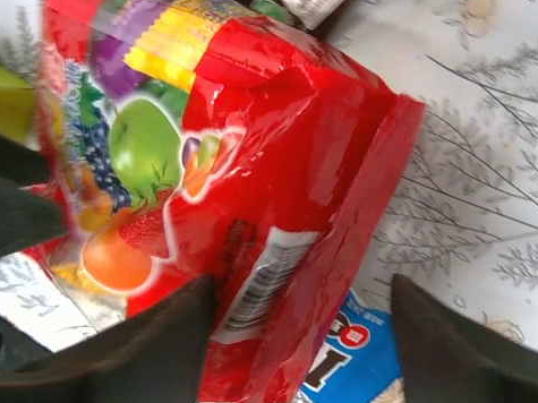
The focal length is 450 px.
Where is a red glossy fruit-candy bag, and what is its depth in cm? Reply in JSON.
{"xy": [220, 145], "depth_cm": 13.0}
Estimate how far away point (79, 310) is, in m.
0.274
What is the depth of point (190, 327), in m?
0.119
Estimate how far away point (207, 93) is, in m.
0.130
